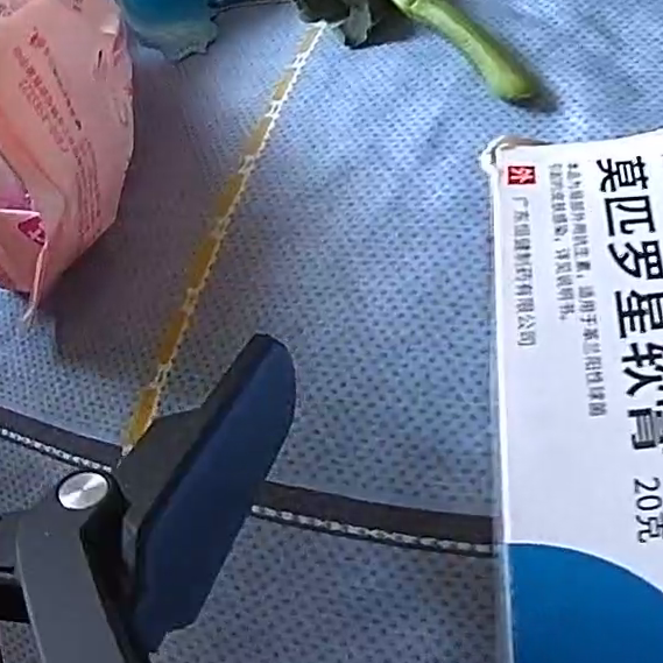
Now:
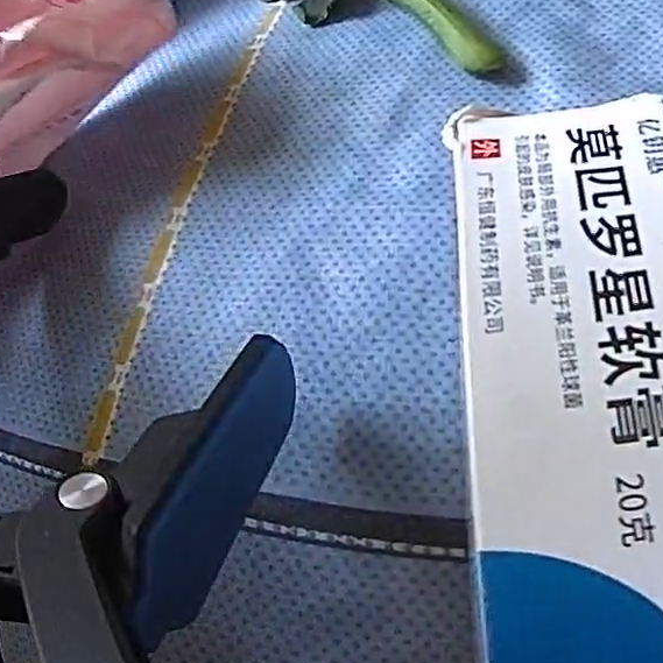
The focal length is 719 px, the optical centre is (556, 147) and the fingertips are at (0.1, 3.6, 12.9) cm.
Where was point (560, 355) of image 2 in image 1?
[586, 367]
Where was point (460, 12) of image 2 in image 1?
[495, 41]
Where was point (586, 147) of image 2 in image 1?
[615, 176]
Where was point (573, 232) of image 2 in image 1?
[601, 255]
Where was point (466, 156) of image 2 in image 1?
[503, 182]
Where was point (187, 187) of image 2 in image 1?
[229, 197]
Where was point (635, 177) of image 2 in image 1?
[660, 207]
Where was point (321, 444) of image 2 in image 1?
[355, 444]
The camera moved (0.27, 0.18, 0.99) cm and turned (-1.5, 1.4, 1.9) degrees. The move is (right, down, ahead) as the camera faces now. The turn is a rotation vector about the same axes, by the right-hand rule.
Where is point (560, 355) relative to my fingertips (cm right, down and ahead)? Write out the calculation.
Same point in image 1: (586, 367)
Lens distortion: too large to triangulate
Estimated depth ~ 9.9 cm
Right of the camera = (x - centre x) * depth / focal length = (560 - 556) * 9.9 / 719 = 0.1 cm
Down from the camera = (y - centre y) * depth / focal length = (355 - 147) * 9.9 / 719 = 2.9 cm
Offset = (right, down, depth) - fingertips = (0.1, 2.9, 9.9) - (0.1, 3.6, 12.9) = (0.0, -0.7, -3.0) cm
Between the fingers? maybe
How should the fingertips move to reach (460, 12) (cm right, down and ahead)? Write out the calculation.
Same point in image 1: (495, 41)
Lens distortion: too large to triangulate
Estimated depth ~ 18.8 cm
Right of the camera = (x - centre x) * depth / focal length = (460 - 556) * 18.8 / 719 = -2.5 cm
Down from the camera = (y - centre y) * depth / focal length = (12 - 147) * 18.8 / 719 = -3.5 cm
Offset = (right, down, depth) - fingertips = (-2.5, -3.5, 18.8) - (0.1, 3.6, 12.9) = (-2.6, -7.1, 5.9) cm
Between the fingers? no
